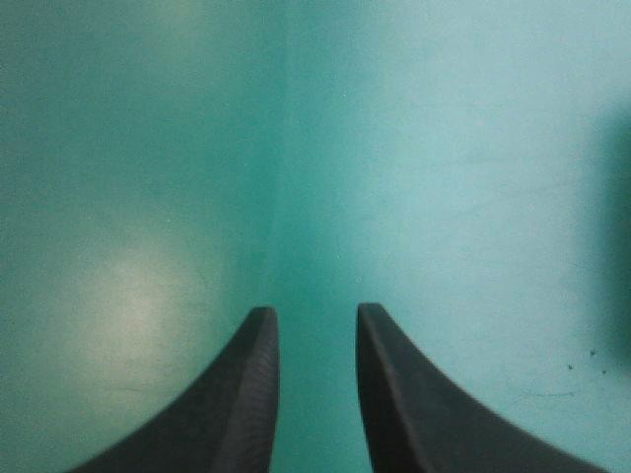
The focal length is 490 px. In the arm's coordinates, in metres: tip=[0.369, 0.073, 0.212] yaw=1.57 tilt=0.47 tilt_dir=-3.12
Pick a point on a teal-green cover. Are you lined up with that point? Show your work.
Teal-green cover: pixel (394, 148)
Going straight down, the gripper lands at: (319, 300)
Offset right in the picture ≈ 0.044 m
Offset up in the picture ≈ 0.079 m
Picture right, in the arm's axes = (cos(yaw), sin(yaw)) = (cos(1.57), sin(1.57)) = (0.001, 1.000)
Picture up, in the arm's axes = (-sin(yaw), cos(yaw)) = (-1.000, 0.001)
Move = offset right × picture right + offset up × picture up = 0.044 × (0.001, 1.000) + 0.079 × (-1.000, 0.001) = (-0.079, 0.044) m
Goal = tip + move = (0.369, 0.073) + (-0.079, 0.044) = (0.290, 0.117) m
Distance to move = √((-0.079)² + 0.044²) = 0.090 m
Lined up (within 0.02 m)? 0.090 ≥ 0.02, so no
